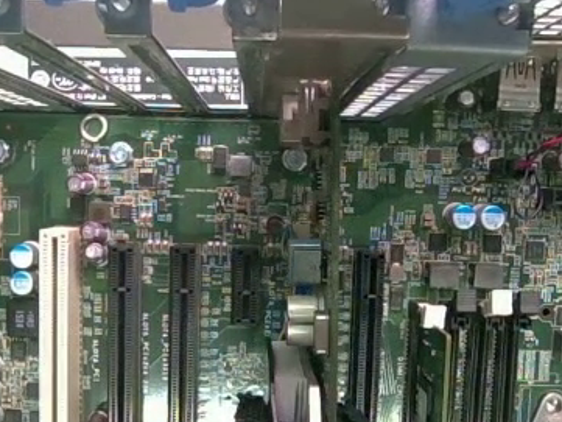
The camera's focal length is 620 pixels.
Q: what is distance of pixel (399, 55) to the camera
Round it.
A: 0.11 m
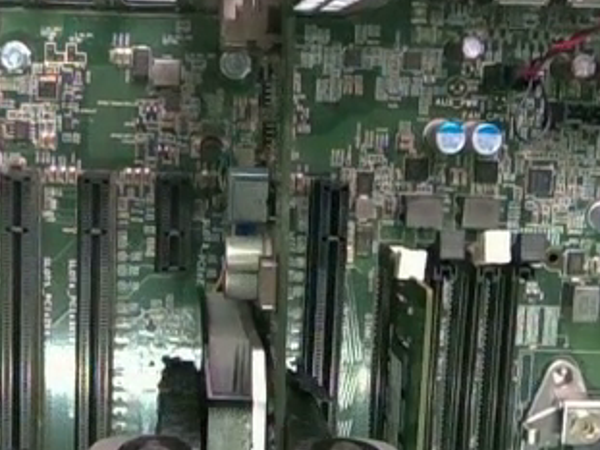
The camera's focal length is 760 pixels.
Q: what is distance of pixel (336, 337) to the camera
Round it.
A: 0.21 m
